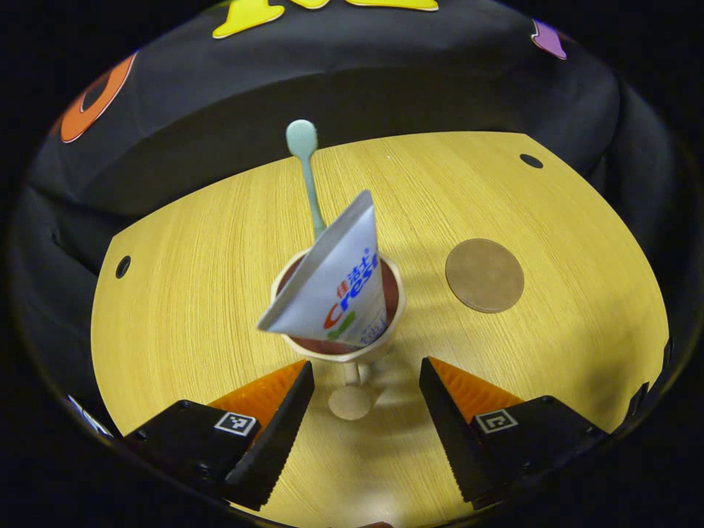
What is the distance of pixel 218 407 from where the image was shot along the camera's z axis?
0.256ft

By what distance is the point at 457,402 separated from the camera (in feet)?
0.277

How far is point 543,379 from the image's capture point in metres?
0.158

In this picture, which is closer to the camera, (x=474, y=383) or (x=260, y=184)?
(x=474, y=383)

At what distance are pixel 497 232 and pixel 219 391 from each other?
41.0 cm

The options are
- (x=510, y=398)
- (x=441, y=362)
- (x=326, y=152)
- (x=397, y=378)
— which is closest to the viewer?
(x=510, y=398)

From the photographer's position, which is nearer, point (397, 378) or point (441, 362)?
point (441, 362)

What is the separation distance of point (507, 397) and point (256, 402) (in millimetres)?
124

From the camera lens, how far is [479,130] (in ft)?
1.269

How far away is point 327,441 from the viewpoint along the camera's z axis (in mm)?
161

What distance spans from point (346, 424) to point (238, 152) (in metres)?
0.478

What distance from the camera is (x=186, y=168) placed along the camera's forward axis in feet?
1.072

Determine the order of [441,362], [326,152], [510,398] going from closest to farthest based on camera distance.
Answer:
[510,398] < [441,362] < [326,152]

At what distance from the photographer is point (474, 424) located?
6.1cm

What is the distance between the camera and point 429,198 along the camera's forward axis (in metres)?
0.315

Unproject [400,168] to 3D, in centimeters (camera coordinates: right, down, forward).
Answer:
(7.8, -18.4, 36.1)

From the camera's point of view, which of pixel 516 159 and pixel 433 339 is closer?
pixel 433 339

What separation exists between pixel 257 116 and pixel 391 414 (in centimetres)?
48.9

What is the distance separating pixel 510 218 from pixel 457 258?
13.0cm

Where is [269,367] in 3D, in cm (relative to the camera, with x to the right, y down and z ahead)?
(-8.7, 11.9, 20.9)

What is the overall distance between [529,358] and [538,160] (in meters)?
0.490

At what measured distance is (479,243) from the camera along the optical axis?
0.263 m

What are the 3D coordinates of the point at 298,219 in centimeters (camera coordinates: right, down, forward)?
(-7.6, -7.0, 31.8)
